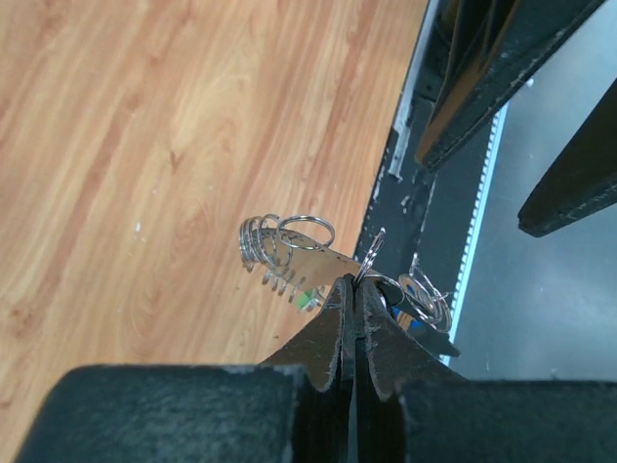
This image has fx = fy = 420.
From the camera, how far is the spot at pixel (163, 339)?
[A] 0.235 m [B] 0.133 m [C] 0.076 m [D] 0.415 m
[D] 0.415 m
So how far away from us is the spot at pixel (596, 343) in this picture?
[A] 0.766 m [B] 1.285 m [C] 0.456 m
[C] 0.456 m
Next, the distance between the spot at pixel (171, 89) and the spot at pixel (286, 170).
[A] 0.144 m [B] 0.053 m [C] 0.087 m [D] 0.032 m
[A] 0.144 m
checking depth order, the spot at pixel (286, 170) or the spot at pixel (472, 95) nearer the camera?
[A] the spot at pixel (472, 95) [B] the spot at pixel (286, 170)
[A] the spot at pixel (472, 95)
